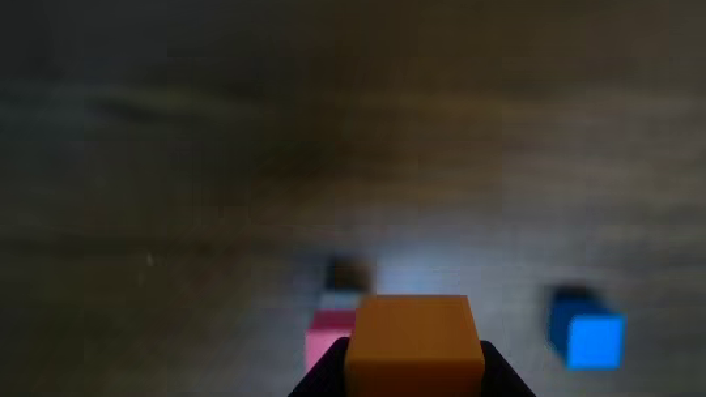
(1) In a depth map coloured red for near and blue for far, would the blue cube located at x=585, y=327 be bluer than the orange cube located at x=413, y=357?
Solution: yes
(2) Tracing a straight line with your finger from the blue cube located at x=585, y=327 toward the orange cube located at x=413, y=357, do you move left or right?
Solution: left
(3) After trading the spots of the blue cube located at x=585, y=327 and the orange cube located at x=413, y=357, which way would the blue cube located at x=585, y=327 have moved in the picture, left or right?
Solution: left
